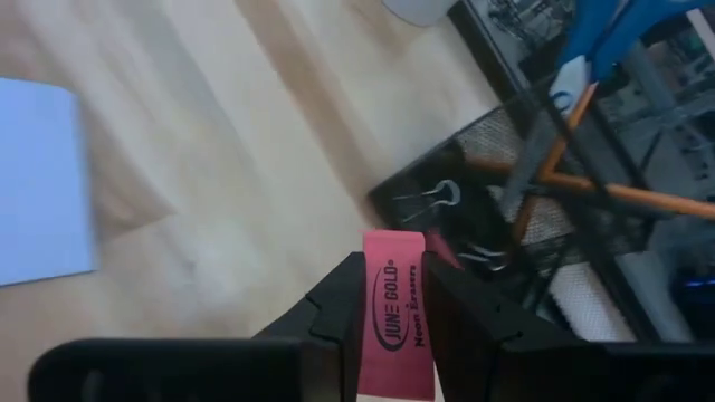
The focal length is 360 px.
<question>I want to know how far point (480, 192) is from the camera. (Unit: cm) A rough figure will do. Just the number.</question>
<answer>23</answer>
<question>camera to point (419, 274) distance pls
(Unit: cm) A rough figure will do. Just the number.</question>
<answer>10</answer>
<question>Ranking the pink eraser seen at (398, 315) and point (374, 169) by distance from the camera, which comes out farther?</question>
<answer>point (374, 169)</answer>
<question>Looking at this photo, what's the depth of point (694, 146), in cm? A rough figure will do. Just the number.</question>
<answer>332</answer>
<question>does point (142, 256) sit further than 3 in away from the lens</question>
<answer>yes</answer>
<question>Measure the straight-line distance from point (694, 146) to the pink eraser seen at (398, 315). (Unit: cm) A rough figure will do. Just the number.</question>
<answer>450</answer>
